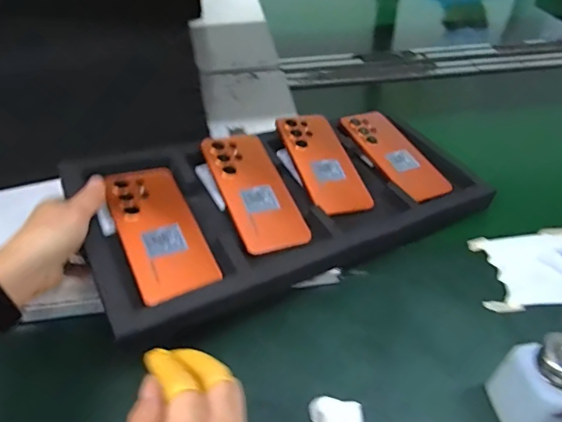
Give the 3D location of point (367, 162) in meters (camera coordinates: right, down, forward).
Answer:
(0.117, -0.066, 0.630)

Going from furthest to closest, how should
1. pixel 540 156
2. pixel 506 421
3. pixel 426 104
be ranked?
pixel 426 104 → pixel 540 156 → pixel 506 421

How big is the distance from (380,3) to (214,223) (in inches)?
41.64

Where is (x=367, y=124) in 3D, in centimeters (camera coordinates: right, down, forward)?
(12.4, -12.4, 66.5)

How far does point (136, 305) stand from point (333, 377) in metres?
0.197

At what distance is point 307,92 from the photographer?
2.694ft

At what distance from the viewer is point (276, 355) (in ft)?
1.489

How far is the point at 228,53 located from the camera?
101.4 centimetres

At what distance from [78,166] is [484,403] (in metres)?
0.459

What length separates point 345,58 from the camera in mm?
923

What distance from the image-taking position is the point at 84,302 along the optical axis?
0.489 metres

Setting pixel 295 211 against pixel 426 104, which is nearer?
pixel 295 211

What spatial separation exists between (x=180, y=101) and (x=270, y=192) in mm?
179

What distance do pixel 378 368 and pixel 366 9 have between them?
1.125m

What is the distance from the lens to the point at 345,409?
1.346 feet

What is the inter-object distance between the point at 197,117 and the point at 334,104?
0.948 ft

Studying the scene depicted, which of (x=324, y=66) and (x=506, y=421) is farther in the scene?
(x=324, y=66)

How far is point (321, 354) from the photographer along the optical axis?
462 millimetres

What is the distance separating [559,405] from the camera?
351 millimetres

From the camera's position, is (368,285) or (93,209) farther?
(368,285)

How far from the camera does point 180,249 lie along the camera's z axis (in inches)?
18.20

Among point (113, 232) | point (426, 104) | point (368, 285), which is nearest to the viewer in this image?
point (113, 232)

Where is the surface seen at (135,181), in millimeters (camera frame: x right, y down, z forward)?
(-160, -32, 510)
